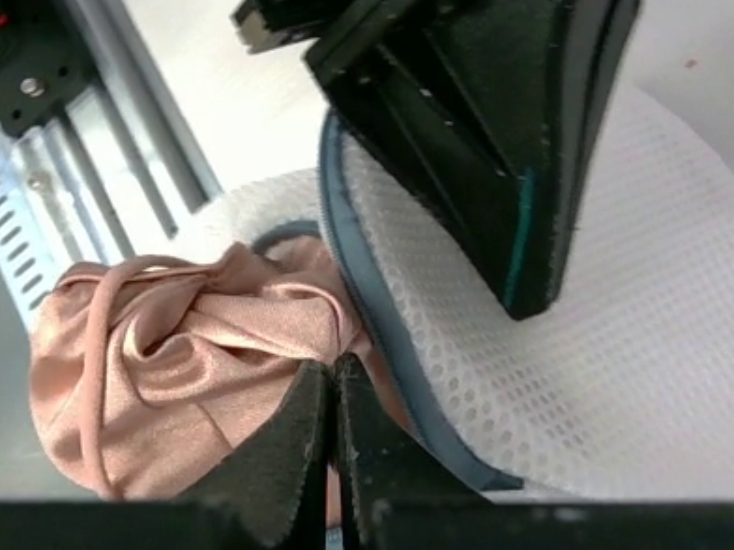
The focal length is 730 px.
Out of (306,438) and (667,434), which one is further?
(667,434)

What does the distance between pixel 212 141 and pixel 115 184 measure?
2.57 inches

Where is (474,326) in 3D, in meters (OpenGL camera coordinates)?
(0.025, -0.012, -0.176)

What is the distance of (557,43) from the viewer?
142mm

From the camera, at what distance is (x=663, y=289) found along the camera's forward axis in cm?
21.2

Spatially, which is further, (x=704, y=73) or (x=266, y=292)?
(x=704, y=73)

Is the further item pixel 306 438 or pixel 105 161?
pixel 105 161

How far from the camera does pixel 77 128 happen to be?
406 mm

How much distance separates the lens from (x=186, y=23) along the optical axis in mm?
381

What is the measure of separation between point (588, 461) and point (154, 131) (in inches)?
11.63

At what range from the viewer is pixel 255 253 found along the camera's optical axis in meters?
0.163

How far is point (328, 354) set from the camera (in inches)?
5.82

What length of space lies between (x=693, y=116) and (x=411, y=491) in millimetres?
258

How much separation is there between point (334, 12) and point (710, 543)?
14.9 cm

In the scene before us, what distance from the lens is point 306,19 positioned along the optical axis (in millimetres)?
160

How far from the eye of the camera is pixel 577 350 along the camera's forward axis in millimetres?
191

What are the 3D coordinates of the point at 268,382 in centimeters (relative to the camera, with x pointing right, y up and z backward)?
(-2.1, -2.3, -15.3)
